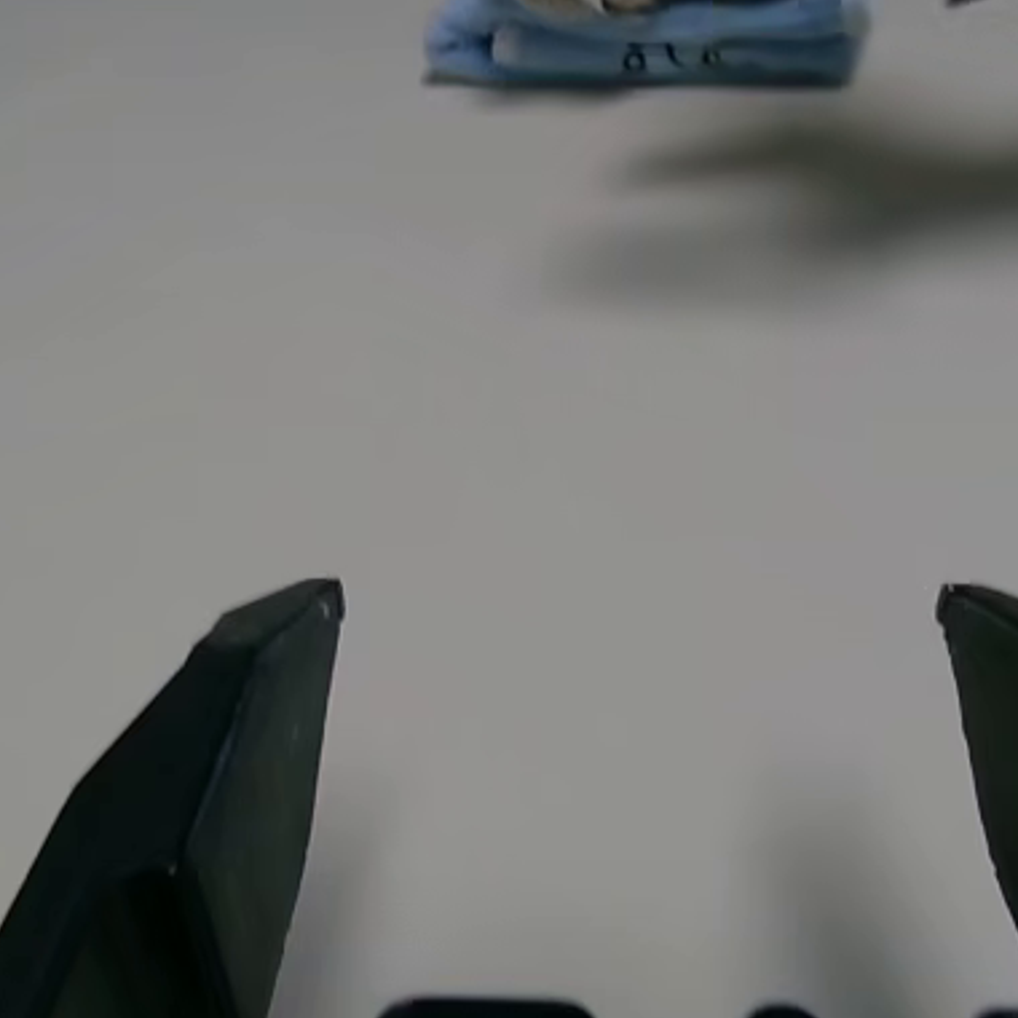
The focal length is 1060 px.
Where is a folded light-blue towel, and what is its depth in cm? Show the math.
Pixel: (646, 44)
Edge pixels: (437, 16), (865, 44)
Span in pixels = √((865 − 437)² + (44 − 16)²) = 429 px
True span ≈ 17.6 cm
Distance = focal length × true span ÷ span in pixels = 1060 × 17.6 ÷ 429 = 43.5 cm
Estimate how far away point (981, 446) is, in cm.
25.6
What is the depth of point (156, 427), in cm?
29.4
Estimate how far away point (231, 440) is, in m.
0.286
